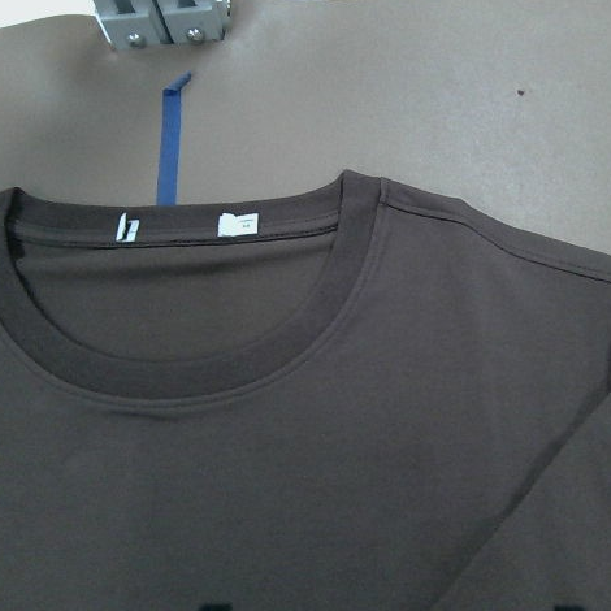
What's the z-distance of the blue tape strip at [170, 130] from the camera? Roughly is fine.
In camera coordinates, the blue tape strip at [170, 130] has a depth of 34 cm.
